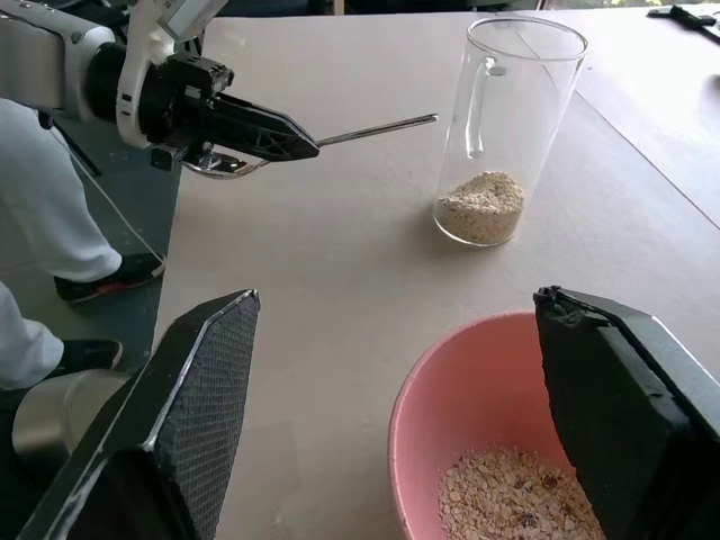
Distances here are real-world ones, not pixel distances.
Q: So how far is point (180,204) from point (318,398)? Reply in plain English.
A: Straight line: 7.1 inches.
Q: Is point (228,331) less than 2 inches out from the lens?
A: no
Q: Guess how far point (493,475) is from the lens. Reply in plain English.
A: 7.6 inches from the camera.
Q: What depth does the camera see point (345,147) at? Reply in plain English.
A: Maybe 14.7 inches.
